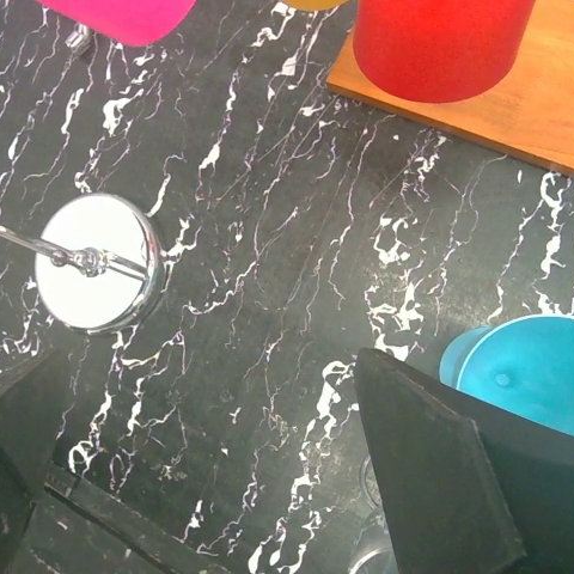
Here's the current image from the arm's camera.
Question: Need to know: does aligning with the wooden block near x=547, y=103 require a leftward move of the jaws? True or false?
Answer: false

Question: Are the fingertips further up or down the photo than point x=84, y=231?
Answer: down

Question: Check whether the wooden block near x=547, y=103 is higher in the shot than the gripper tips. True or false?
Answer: true

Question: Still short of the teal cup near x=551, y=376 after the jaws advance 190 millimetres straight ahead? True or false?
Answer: false

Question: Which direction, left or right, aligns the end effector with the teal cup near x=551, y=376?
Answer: right

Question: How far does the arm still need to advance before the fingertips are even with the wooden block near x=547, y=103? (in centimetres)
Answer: 27.7

